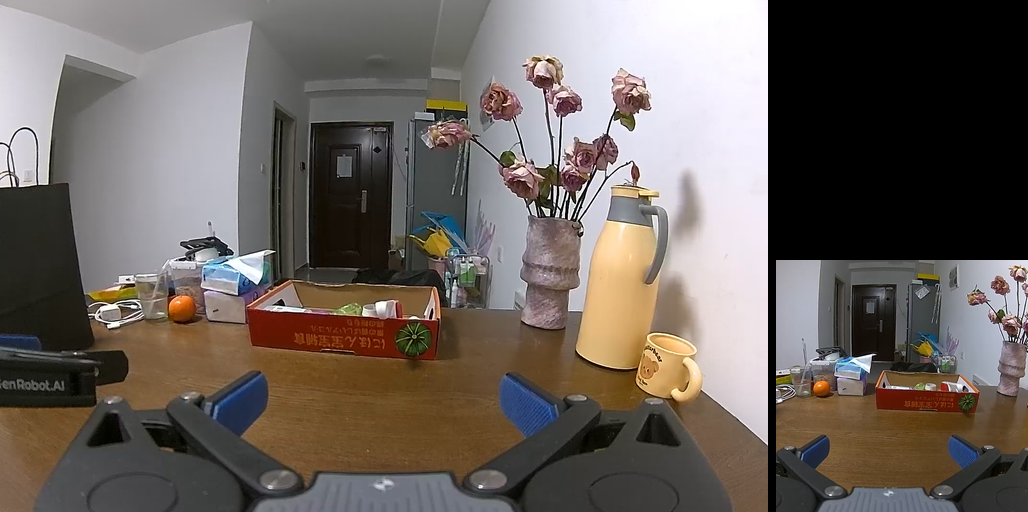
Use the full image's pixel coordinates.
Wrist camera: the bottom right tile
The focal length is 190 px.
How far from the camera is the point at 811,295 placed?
245.7 cm

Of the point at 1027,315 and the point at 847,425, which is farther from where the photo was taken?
the point at 1027,315

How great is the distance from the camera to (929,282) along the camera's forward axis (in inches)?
118.84

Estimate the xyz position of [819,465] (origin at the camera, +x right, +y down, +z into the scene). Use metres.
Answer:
(-0.161, 0.158, 0.320)

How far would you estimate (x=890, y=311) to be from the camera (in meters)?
4.702

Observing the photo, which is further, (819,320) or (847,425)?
(819,320)

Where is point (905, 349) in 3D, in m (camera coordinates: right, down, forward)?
(0.087, -0.942, 4.713)

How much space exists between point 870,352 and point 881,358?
1.138ft

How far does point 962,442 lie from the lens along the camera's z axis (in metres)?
0.123

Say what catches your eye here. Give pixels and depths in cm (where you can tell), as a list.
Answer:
- glass [800,381]
- tape roll [930,386]
- wooden table [890,431]: 46.8 cm
- red cardboard box [927,403]: 57.7 cm

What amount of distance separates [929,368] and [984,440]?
1.447 meters

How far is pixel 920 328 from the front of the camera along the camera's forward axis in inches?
125.96

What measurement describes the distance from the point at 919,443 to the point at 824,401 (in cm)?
37.4

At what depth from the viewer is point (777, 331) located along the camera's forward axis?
8.340ft

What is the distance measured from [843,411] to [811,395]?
0.199 metres

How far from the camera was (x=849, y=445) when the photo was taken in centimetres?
39.8

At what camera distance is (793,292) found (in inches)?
93.90

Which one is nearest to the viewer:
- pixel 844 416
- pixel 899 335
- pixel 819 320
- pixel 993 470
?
pixel 993 470
